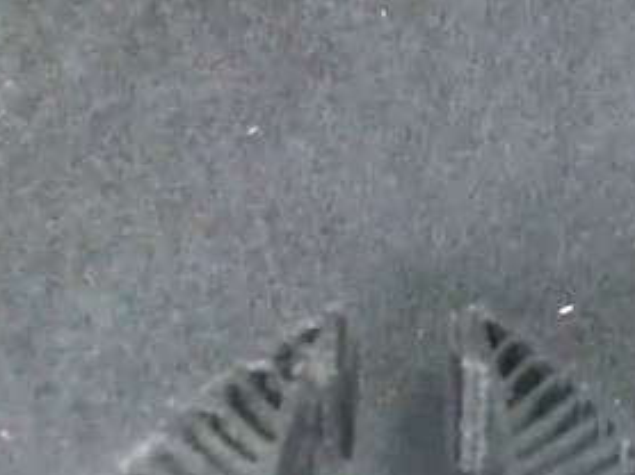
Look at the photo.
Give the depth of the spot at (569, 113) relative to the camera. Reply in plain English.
The spot at (569, 113) has a depth from the camera of 14 centimetres.
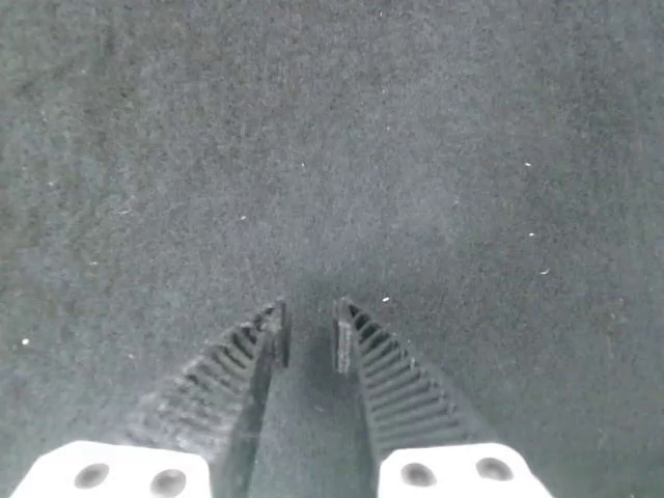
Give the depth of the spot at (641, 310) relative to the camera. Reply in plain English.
The spot at (641, 310) has a depth from the camera of 14 centimetres.
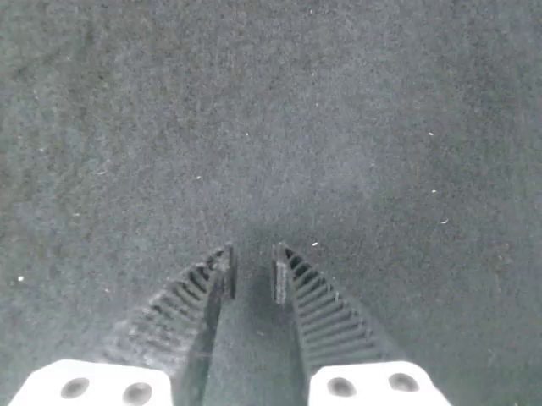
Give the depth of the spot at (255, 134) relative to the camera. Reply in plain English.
The spot at (255, 134) has a depth from the camera of 14 centimetres.
